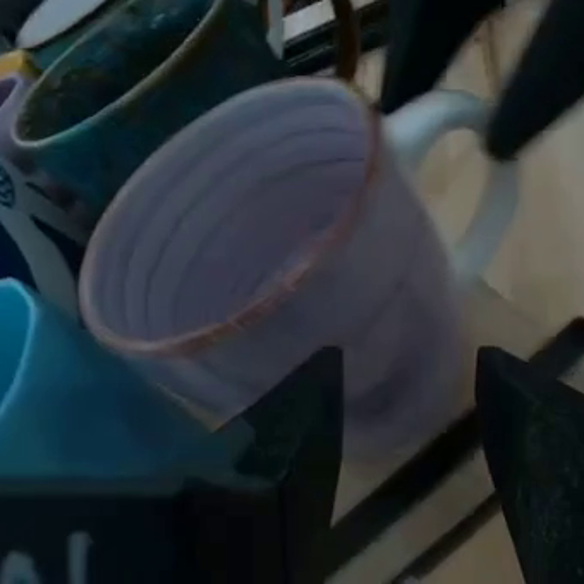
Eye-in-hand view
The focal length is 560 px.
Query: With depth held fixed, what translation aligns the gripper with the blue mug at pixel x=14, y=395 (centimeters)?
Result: For the TCP to aim directly at the blue mug at pixel x=14, y=395, the required in-plane correction is 9.6 cm to the left and 1.7 cm down.
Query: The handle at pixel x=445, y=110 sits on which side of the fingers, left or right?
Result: To grasp the handle at pixel x=445, y=110, the jaws have to slide right.
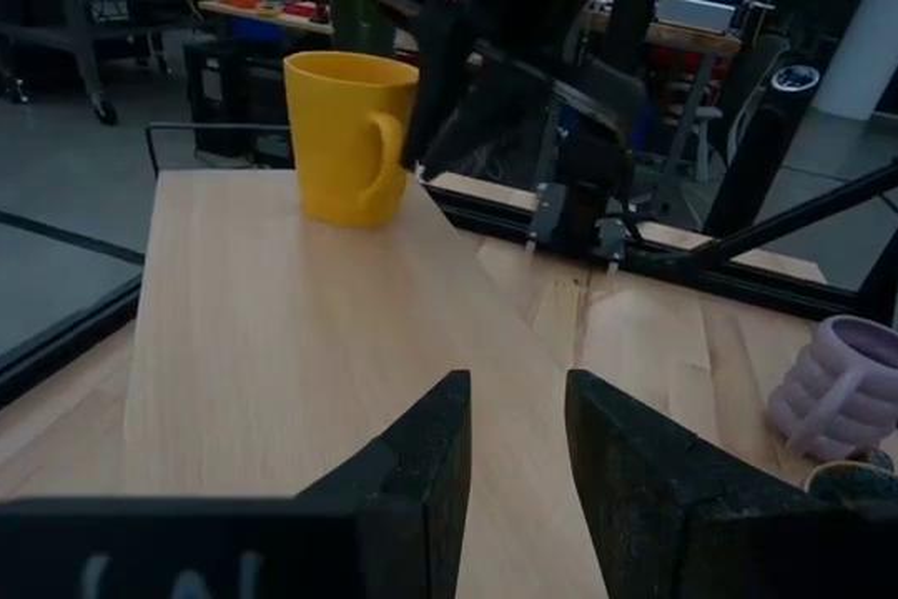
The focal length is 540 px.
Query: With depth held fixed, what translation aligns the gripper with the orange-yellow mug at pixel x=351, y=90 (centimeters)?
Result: For the TCP to aim directly at the orange-yellow mug at pixel x=351, y=90, the required in-plane correction is 8.1 cm to the left and 6.5 cm up.
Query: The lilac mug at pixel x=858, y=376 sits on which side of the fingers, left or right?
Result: To grasp the lilac mug at pixel x=858, y=376, the jaws have to slide right.
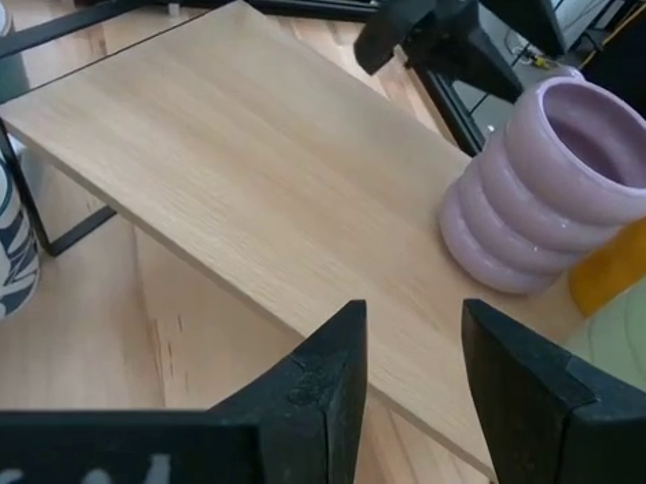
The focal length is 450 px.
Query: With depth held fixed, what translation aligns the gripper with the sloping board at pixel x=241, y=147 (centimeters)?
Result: For the TCP to aim directly at the sloping board, the required in-plane correction is 9.5 cm to the left and 1.2 cm up.
